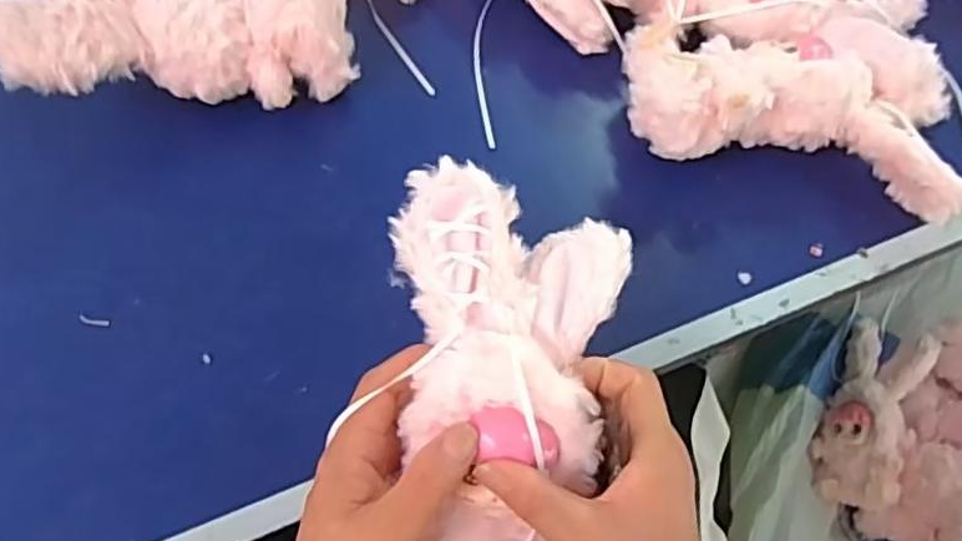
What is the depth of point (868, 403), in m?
0.891
